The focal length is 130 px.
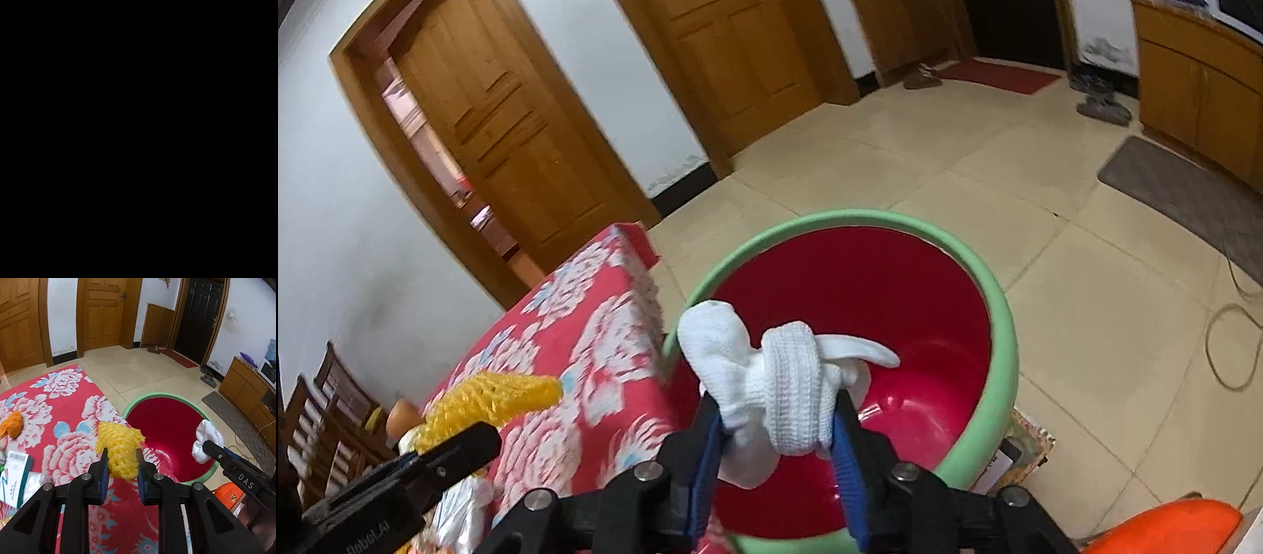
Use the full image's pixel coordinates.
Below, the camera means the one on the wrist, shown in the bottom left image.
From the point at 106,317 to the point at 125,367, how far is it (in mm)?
981

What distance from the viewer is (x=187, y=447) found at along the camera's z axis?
1.325 ft

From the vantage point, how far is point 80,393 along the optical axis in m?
0.28

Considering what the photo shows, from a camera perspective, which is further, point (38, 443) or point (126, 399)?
point (126, 399)

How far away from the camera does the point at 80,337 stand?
1.39 m

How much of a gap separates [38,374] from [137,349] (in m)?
1.64

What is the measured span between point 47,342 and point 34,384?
141.4cm

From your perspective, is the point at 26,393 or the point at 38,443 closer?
the point at 38,443

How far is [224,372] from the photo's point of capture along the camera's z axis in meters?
1.81

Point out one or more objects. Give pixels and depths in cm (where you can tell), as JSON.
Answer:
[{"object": "red basin", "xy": [168, 424], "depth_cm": 41.4}, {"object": "floral tablecloth", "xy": [66, 397], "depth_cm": 25.9}, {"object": "yellow foam net", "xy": [121, 448]}, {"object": "orange wad", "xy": [11, 424]}]

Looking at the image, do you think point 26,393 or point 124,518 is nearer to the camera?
point 124,518

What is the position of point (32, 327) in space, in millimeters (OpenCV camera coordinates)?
(-1302, -1155, 952)

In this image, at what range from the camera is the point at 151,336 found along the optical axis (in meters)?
2.13

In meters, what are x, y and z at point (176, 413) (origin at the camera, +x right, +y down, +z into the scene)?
(0.113, -0.008, 0.376)

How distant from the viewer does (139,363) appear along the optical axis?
1693 millimetres

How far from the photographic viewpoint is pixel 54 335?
1.12 m

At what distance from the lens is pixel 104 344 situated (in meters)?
1.93

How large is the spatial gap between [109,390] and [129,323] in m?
1.39
